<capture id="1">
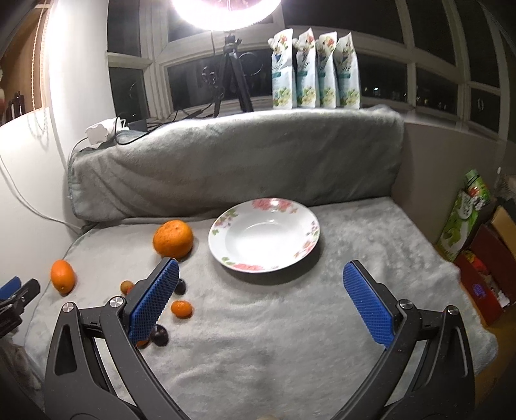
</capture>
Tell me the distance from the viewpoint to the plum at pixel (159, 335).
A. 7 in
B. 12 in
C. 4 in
A

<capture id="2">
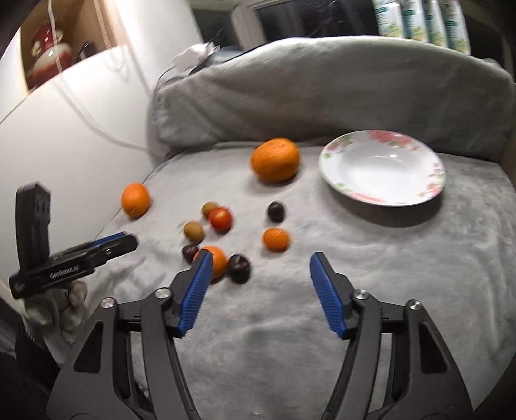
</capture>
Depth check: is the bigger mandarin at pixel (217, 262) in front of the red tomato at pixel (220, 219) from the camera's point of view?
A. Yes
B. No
A

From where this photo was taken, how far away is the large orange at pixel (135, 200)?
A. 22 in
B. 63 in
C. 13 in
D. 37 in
C

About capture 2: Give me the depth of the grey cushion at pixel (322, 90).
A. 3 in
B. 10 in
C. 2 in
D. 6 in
B

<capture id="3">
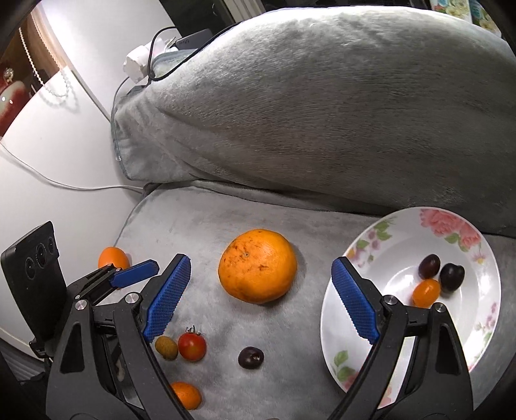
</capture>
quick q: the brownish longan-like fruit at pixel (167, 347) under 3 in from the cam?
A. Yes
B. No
B

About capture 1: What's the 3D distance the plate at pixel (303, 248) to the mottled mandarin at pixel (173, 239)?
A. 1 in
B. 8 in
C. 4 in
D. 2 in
B

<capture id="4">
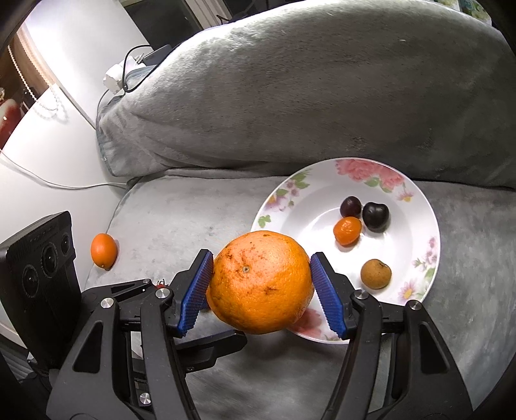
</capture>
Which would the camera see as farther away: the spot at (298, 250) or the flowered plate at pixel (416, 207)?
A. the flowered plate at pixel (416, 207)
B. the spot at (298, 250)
A

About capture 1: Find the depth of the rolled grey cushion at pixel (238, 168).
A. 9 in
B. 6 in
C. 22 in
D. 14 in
D

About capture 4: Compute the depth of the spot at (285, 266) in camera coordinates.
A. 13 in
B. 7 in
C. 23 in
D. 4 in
D

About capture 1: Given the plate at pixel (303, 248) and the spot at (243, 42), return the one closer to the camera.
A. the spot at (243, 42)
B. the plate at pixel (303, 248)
B

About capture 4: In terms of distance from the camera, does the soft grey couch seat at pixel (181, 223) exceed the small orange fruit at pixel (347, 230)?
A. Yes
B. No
A

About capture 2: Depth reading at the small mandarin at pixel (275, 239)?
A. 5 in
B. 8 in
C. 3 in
B

